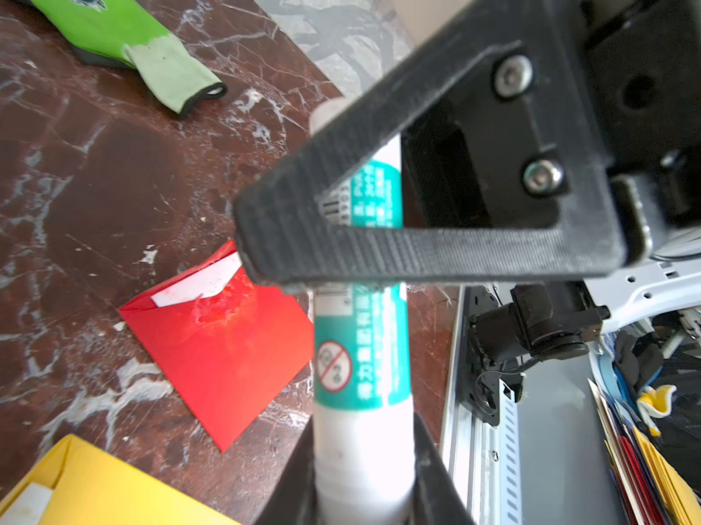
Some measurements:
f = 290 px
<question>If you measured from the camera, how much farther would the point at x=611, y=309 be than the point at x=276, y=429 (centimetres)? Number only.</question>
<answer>5.2</answer>
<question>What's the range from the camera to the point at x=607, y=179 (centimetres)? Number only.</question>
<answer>6.3</answer>
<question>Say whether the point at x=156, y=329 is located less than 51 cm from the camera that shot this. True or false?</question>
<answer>true</answer>
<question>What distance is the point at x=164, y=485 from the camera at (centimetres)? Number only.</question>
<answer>17.6</answer>
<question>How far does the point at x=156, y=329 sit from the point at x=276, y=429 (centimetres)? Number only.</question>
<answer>10.6</answer>
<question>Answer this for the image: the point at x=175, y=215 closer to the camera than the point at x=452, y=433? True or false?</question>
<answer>true</answer>
